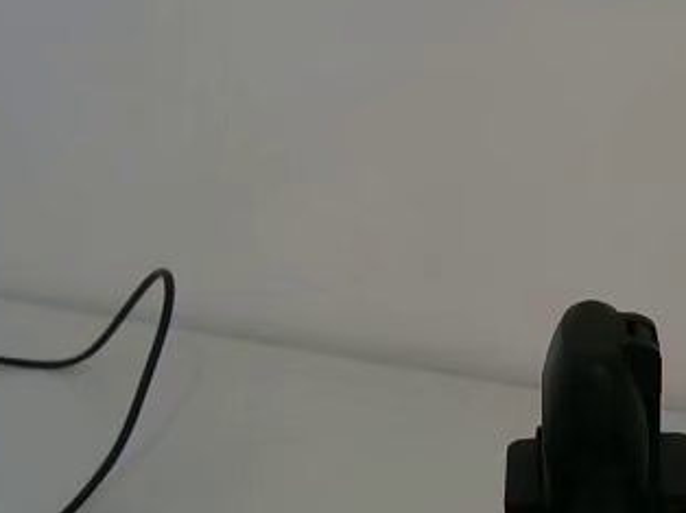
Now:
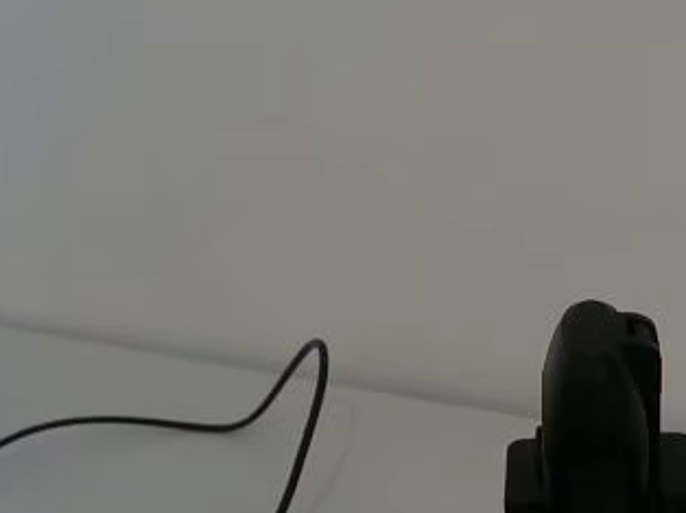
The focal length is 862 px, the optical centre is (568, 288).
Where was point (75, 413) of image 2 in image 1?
out of view
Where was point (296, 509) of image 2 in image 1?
[128, 442]
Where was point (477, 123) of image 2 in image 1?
[342, 64]
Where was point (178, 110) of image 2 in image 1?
[22, 32]
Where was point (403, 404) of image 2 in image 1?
[250, 349]
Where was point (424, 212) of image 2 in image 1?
[283, 154]
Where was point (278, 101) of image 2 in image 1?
[135, 30]
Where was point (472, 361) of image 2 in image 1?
[325, 309]
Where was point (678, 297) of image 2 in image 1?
[531, 248]
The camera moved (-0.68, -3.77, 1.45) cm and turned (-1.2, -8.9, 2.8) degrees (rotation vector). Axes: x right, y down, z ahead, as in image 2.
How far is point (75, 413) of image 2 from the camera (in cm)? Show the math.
Same point in image 1: out of view, so can't triangulate
Estimated depth ≈ 53.8 cm
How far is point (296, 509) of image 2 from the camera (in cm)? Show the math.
Same point in image 1: (128, 442)
Lens distortion: small
Corrected for the turn = (128, 442) rotated by (1.2, 8.9, -2.8) degrees = (294, 431)
Shift in y = 431 − 509 = -78 px
Pixels from centre = 431 − 288 = 143 px
Depth = (focal length × move down − pixels from centre × move ahead) ÷ shift = (862 × (-3.77) − 143 × 1.45) ÷ (-78) = (-3249.74 − 207.35) ÷ (-78) = -3457.09 ÷ (-78) = 44.3 cm
